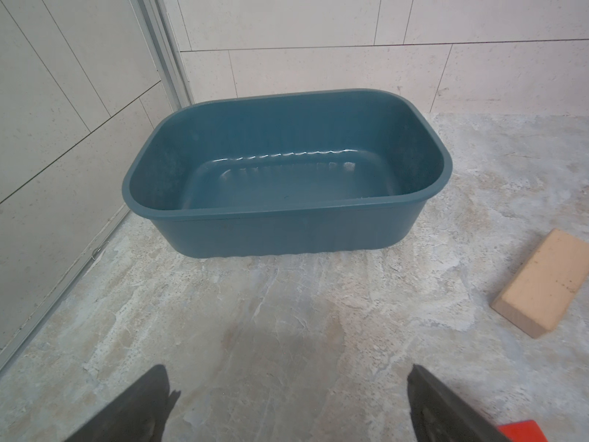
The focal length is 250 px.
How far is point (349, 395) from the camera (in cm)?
14.8
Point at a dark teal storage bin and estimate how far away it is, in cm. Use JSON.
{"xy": [310, 172], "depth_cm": 28.7}
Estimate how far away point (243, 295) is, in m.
0.186
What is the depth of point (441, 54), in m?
0.334
